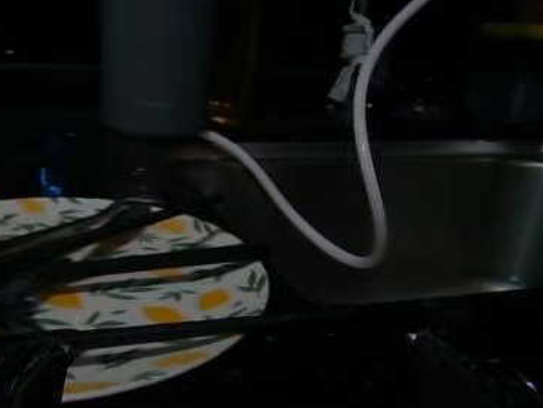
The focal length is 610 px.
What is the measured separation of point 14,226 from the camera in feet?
1.036

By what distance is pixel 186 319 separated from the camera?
239mm

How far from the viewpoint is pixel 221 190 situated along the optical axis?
2.074 ft

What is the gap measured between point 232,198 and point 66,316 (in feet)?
1.356

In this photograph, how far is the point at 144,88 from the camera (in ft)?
1.857

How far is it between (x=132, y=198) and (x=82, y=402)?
7.37 inches

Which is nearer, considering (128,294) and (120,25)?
(128,294)

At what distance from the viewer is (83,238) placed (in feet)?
0.960

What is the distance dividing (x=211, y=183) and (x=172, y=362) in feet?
1.392

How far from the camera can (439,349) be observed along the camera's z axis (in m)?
0.102

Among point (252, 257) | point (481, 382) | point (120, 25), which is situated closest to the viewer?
point (481, 382)

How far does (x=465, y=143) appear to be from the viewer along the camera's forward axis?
76.8 centimetres

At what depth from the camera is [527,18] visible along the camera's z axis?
2.594 ft

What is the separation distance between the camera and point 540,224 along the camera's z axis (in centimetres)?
76.0

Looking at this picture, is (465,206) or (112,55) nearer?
(112,55)

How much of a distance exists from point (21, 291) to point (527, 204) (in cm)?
67.0

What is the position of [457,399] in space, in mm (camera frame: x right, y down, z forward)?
(28, 30, 95)

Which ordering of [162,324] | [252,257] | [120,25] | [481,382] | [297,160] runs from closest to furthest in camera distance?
[481,382]
[162,324]
[252,257]
[120,25]
[297,160]

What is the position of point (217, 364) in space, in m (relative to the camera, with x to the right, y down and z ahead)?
(-0.019, 0.057, 0.212)

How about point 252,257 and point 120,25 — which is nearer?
point 252,257

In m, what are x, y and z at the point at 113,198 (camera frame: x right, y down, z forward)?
(-0.102, -0.004, 0.383)

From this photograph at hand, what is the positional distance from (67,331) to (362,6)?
1.965 ft

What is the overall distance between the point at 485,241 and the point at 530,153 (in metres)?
0.121
